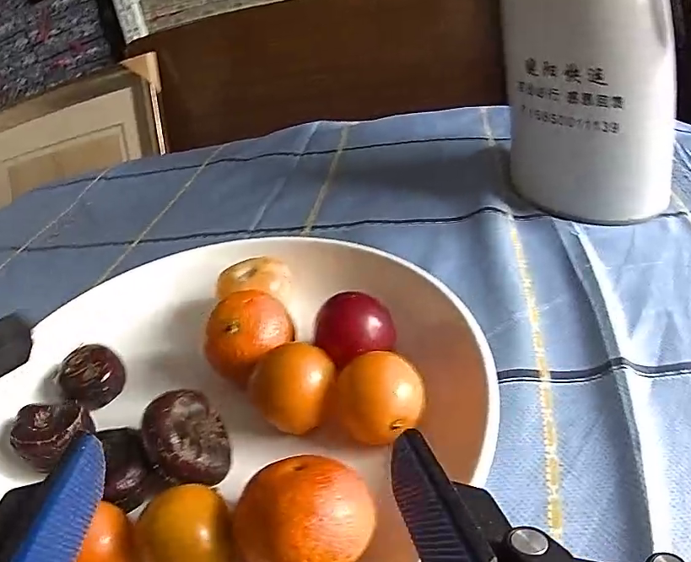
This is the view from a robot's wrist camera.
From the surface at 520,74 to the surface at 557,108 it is 39 mm.
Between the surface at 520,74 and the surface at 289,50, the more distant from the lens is the surface at 289,50.
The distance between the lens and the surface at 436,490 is 92 mm.
